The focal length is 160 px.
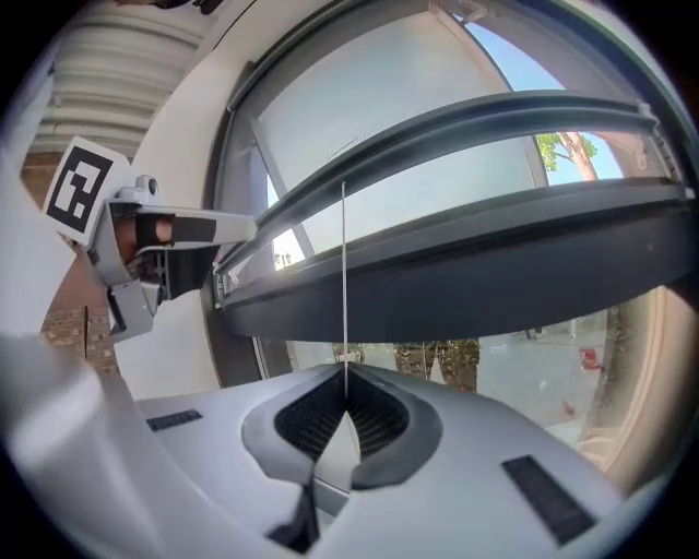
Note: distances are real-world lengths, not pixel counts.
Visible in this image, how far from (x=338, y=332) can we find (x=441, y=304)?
10.7 cm

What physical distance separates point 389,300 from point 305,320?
0.368 feet

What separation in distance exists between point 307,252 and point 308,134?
433mm

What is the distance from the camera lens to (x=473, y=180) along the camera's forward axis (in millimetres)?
328

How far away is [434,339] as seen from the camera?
12.0 centimetres

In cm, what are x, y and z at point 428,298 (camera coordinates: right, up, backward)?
(6.1, -1.4, -11.9)

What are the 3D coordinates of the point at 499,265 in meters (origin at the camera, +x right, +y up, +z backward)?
(0.103, 0.010, -0.090)

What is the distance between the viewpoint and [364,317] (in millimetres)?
150

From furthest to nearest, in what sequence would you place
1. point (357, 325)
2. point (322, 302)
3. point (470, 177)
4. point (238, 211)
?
point (238, 211)
point (470, 177)
point (322, 302)
point (357, 325)

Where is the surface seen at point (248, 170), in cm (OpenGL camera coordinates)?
(-36.4, 39.7, -47.7)

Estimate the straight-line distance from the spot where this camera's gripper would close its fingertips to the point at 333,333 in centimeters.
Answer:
6.9

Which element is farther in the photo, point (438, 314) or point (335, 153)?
point (335, 153)

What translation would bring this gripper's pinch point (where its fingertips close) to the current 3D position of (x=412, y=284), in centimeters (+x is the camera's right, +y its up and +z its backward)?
(5.6, 5.0, -1.8)

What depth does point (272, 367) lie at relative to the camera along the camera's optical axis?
46.0 centimetres

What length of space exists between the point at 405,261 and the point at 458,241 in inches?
1.64

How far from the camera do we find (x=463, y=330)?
107 mm

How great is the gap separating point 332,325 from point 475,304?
0.135 meters

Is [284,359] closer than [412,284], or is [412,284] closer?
[412,284]

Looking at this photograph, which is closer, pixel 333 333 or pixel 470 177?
pixel 333 333

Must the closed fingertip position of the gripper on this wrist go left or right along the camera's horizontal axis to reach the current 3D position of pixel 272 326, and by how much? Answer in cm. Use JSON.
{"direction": "left", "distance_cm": 11.3}

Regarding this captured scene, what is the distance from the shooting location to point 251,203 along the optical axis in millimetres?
491

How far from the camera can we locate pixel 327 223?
0.565 meters

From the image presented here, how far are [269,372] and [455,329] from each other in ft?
1.739

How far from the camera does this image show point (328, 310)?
0.578ft

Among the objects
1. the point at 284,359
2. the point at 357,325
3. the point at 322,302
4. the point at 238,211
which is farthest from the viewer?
the point at 284,359

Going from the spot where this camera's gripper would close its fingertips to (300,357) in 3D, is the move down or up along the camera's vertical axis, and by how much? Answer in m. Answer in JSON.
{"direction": "down", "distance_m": 0.216}

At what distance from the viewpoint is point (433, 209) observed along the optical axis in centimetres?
40.5
